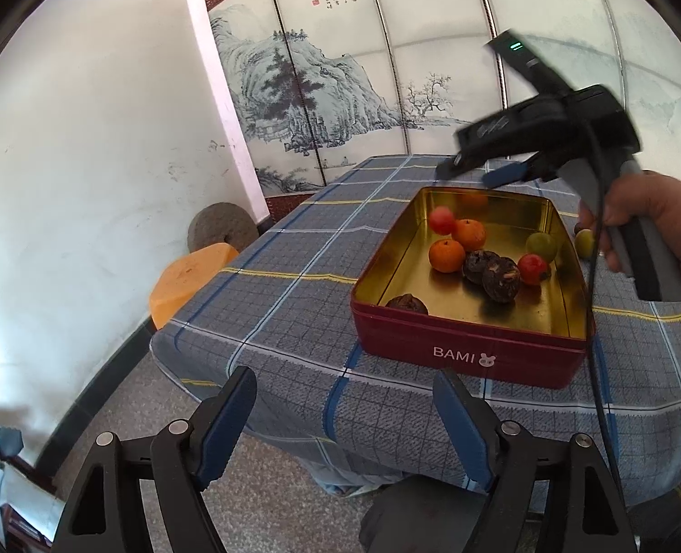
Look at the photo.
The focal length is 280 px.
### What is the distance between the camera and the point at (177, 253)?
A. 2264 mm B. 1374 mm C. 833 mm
B.

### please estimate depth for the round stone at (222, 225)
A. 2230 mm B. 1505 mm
B.

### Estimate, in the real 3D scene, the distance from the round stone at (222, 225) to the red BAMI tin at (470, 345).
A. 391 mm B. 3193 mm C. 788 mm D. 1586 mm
D.

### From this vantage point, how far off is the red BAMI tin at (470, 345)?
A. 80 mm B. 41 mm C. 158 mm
C.

